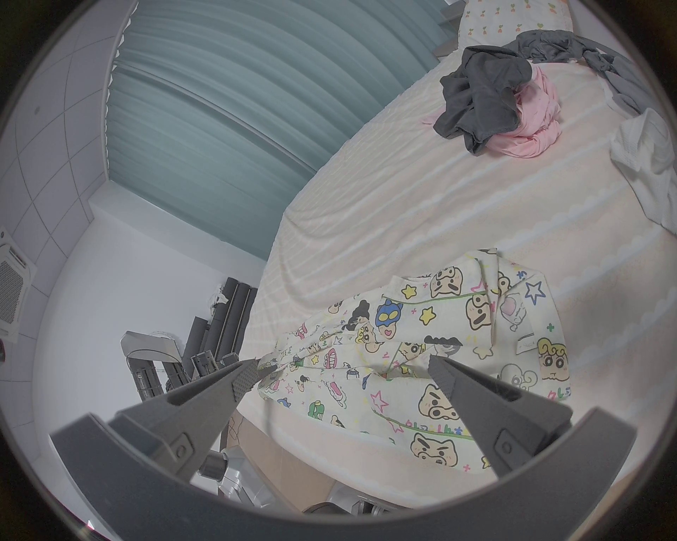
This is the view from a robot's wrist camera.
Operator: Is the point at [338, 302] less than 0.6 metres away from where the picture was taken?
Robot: yes
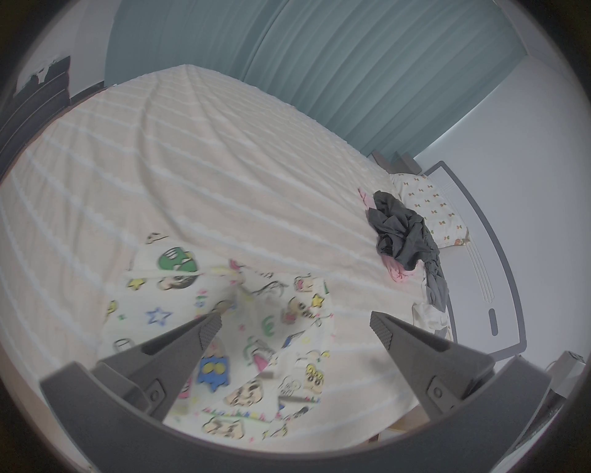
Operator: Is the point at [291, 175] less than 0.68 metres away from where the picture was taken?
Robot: yes
